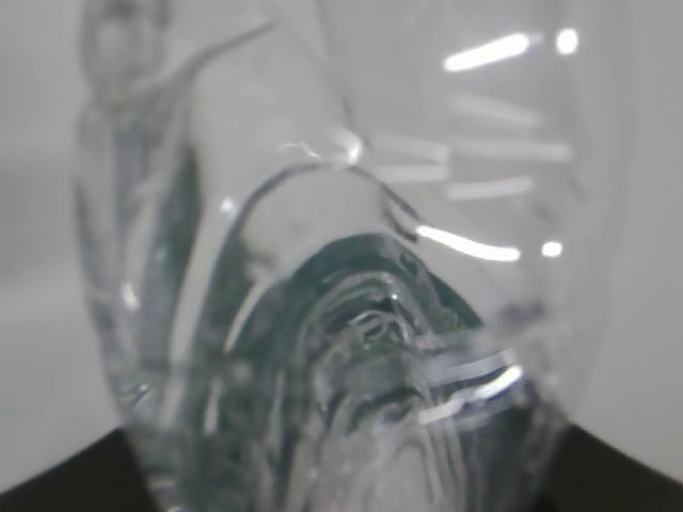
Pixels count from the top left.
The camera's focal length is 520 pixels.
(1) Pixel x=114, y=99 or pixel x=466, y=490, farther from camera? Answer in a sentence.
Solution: Pixel x=114, y=99 is deeper.
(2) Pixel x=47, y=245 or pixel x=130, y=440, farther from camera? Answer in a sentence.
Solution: Pixel x=47, y=245 is deeper.
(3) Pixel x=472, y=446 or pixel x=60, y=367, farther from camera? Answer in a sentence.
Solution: Pixel x=60, y=367 is deeper.
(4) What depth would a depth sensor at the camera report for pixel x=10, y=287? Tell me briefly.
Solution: Somewhere near 0.196 m.
